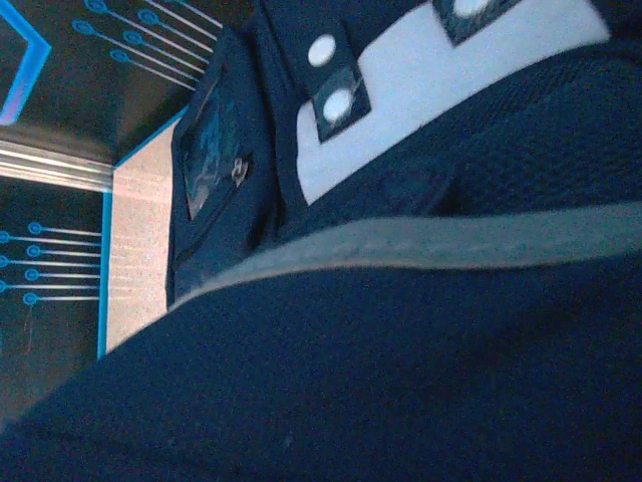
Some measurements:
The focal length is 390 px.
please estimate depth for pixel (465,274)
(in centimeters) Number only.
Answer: 6.2
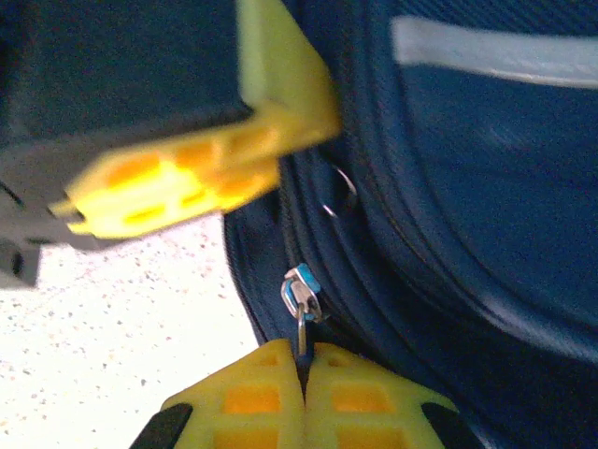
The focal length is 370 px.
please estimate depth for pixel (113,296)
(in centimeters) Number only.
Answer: 22.7
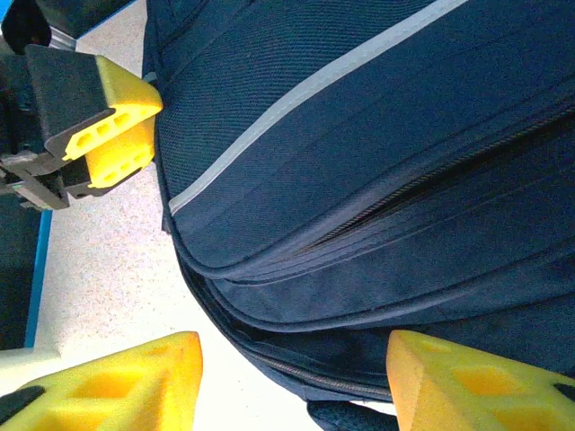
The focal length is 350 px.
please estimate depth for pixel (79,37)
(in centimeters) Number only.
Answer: 65.8
